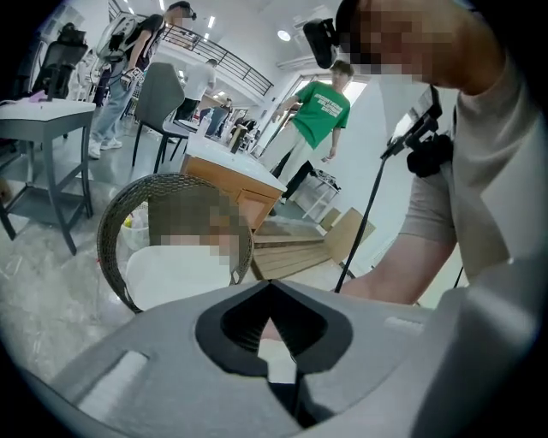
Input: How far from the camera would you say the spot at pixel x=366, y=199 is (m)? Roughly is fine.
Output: It's about 2.2 m away.
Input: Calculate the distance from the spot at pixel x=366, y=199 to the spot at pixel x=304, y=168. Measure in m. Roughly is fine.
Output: Roughly 1.4 m in a straight line.
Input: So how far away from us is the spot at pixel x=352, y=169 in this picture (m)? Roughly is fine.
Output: 2.4 m.
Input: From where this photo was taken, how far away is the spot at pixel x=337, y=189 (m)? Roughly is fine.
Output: Close to 2.3 m.
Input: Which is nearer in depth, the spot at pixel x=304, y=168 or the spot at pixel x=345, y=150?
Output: It's the spot at pixel x=304, y=168.
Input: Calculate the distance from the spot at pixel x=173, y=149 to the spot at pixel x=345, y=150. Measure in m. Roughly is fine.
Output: About 3.3 m.
